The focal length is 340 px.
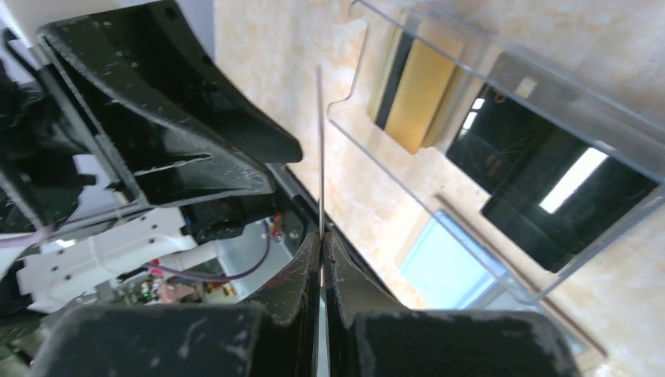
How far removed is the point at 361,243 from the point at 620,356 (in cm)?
25.0

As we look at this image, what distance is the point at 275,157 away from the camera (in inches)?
8.05

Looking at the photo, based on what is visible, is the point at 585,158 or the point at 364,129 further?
the point at 364,129

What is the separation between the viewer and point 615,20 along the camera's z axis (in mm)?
168

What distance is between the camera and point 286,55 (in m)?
0.420

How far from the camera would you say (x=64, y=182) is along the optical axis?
0.252m

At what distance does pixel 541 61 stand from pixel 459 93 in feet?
0.180

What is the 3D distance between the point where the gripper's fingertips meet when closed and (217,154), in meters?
0.074

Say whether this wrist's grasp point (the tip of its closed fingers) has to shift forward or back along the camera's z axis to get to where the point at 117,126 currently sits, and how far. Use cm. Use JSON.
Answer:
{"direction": "forward", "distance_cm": 2.6}

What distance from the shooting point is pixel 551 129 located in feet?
0.589

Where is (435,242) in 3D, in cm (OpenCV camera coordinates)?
(9.2, 4.6, 30.4)

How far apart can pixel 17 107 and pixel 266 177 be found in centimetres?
16.5

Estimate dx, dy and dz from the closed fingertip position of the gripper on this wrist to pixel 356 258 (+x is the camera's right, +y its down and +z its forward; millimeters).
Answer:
(34, 66, 290)

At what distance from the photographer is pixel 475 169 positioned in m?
0.251

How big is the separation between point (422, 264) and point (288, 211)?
264mm

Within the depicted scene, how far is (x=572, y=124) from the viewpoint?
0.557ft

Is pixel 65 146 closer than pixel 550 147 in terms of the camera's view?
No

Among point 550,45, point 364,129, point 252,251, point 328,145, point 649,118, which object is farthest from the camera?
point 252,251

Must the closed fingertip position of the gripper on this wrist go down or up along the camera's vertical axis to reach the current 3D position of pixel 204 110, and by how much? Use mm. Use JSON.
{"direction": "up", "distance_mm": 69}

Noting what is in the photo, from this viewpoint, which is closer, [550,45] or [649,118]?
[649,118]

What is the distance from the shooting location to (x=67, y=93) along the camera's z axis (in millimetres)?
171

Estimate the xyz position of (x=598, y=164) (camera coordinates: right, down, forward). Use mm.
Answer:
(131, -13, 165)

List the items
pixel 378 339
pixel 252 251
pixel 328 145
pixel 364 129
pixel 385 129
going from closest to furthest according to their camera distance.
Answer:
pixel 378 339 < pixel 385 129 < pixel 364 129 < pixel 328 145 < pixel 252 251

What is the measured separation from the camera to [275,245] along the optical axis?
63.5 centimetres

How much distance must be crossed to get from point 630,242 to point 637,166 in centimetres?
6.2

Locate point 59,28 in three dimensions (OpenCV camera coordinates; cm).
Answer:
(-12.3, -7.3, 15.0)

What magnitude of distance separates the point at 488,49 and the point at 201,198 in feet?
0.664
